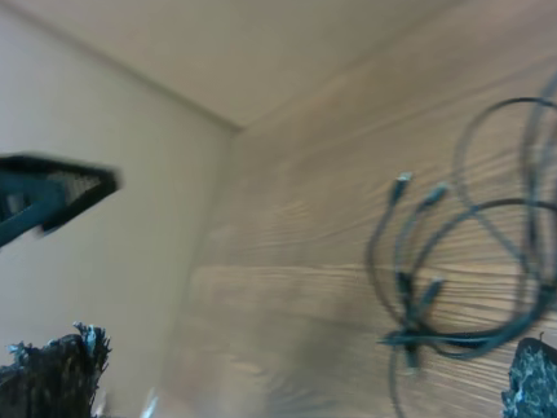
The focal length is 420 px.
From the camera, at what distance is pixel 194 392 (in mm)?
829

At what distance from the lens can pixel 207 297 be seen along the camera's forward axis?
3.090ft

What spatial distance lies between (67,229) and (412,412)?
0.856 metres

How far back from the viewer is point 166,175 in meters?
1.107

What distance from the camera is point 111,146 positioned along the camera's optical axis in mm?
1046

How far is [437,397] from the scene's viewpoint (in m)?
0.381

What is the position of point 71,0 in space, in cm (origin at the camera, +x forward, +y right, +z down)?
(85.3, -41.0, -41.4)

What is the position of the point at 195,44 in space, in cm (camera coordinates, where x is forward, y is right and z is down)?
(85.6, -16.6, -33.3)

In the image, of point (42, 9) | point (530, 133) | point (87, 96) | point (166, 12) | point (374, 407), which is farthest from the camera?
point (87, 96)

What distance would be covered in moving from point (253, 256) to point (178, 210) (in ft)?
1.237

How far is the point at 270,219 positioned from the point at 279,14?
364 mm

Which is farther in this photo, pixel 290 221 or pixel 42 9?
pixel 42 9

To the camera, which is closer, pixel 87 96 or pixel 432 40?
pixel 432 40

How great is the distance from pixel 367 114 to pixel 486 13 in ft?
0.704

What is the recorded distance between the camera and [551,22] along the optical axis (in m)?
0.413

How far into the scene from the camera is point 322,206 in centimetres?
67.3

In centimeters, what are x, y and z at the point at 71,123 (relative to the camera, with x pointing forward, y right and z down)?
(100.8, -48.0, -19.9)

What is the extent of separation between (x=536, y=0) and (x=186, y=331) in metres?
0.890

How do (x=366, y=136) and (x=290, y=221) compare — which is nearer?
(x=366, y=136)

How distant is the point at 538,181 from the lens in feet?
1.206

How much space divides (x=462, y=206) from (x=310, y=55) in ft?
1.510

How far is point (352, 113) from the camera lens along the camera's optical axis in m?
0.696

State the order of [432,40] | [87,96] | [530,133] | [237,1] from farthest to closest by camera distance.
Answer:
[87,96], [237,1], [432,40], [530,133]
